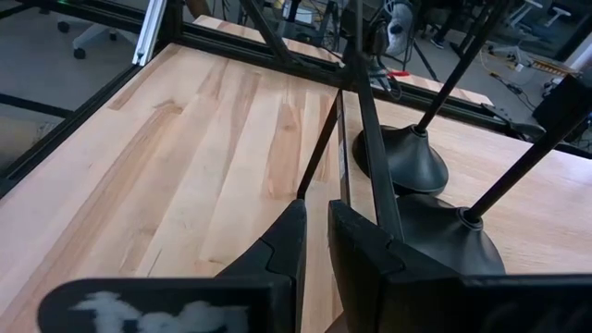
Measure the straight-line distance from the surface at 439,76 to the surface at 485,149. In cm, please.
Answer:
345.5 cm
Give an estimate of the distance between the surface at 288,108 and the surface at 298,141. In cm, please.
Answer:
8.4 cm
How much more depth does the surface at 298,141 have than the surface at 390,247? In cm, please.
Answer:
37.9 cm
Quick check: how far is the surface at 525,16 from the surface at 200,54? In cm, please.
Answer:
525.2 cm
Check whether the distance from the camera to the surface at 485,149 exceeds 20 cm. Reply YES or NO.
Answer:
YES
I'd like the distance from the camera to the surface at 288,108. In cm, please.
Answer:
50.6 cm
